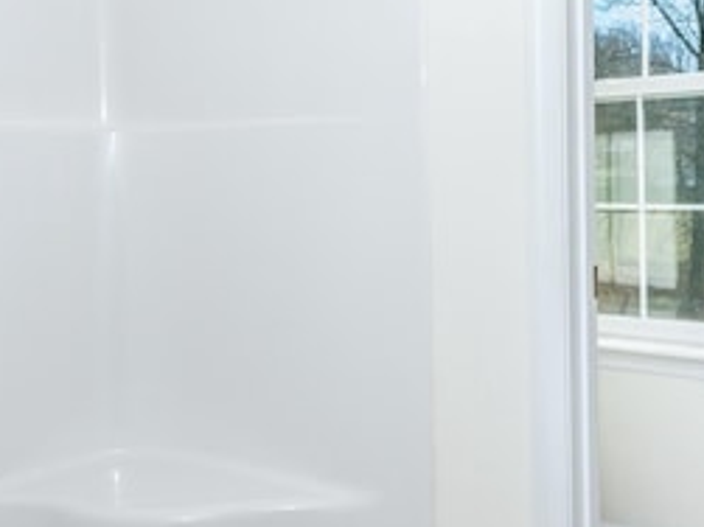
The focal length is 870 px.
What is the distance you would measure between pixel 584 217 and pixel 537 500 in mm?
467

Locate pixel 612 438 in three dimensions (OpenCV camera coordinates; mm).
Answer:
(785, 523, 2545)

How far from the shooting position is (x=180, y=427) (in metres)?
1.95

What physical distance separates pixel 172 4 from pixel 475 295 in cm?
98

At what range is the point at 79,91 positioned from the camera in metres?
2.00

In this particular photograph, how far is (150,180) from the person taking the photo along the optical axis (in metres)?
1.99

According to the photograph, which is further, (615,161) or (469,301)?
(615,161)

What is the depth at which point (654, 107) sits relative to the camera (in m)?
2.53

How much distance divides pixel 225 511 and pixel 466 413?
0.53 m

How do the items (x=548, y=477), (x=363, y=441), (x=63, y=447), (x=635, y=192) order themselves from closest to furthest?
(x=548, y=477) → (x=363, y=441) → (x=63, y=447) → (x=635, y=192)

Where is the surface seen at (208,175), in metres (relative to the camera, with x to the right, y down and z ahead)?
(-0.30, -0.19, 1.89)

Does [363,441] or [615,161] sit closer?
[363,441]

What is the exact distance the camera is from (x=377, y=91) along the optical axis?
1.59 metres

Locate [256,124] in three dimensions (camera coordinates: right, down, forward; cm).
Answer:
(-19, -29, 181)

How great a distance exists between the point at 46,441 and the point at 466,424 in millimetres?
942

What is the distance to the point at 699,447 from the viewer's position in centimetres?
237

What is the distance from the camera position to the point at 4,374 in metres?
1.84

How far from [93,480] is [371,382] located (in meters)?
0.67

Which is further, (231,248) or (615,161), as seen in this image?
(615,161)

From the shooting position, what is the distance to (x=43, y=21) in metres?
1.93

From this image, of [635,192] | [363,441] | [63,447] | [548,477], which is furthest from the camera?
[635,192]

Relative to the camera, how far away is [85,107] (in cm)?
202

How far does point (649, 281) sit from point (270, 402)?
1353mm
